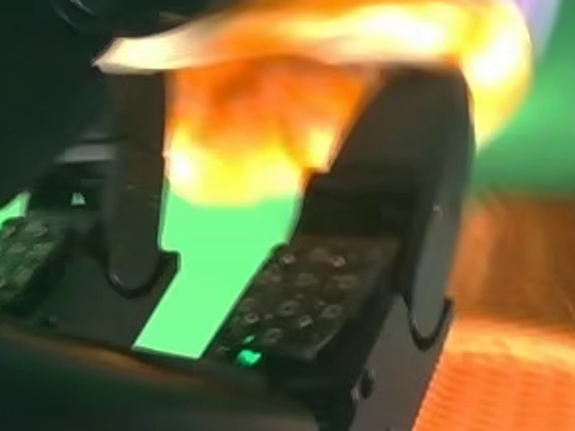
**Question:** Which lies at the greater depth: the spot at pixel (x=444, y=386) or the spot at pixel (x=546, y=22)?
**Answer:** spot at pixel (x=444, y=386)

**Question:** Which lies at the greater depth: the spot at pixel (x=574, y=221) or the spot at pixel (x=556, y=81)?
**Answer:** spot at pixel (x=574, y=221)

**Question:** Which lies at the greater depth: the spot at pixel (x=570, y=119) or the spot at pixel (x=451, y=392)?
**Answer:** spot at pixel (x=451, y=392)

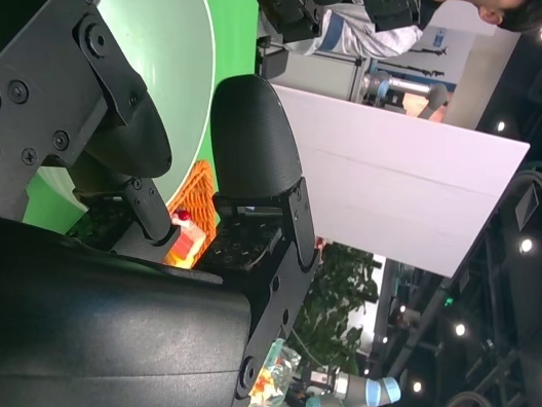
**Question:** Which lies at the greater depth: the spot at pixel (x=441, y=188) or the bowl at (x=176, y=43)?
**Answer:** spot at pixel (x=441, y=188)

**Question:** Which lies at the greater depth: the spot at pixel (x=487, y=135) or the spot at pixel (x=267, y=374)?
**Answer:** spot at pixel (x=487, y=135)

